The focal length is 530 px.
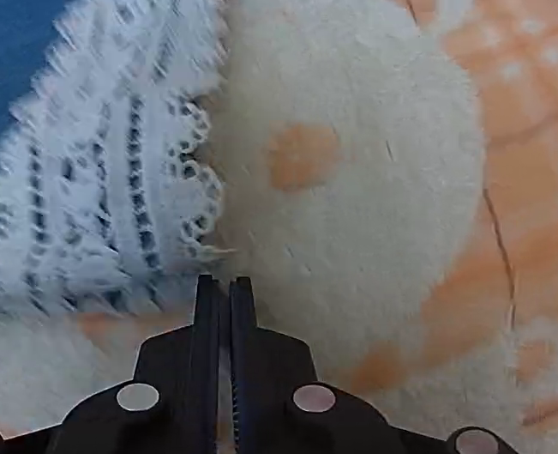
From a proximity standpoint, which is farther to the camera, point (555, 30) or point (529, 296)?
point (555, 30)

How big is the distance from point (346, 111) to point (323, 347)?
0.08 metres

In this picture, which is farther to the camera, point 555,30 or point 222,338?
point 555,30

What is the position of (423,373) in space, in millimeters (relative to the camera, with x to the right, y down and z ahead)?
(35, 35, 119)

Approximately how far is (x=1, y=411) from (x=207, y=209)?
82 mm

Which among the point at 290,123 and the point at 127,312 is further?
the point at 290,123

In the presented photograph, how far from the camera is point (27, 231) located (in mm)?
132

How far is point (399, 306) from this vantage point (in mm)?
127

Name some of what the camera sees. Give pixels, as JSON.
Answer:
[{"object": "lace hem", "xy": [117, 146]}]

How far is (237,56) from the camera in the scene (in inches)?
7.46

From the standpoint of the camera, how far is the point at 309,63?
7.13 inches

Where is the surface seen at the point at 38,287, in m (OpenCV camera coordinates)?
(-0.063, 0.017, 0.128)

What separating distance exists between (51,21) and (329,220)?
161 mm

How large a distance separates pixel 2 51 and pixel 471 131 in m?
0.20

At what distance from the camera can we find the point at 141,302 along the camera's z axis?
0.441ft

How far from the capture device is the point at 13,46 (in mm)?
204

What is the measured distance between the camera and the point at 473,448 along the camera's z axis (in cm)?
7.1

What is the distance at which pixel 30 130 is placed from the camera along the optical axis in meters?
0.15
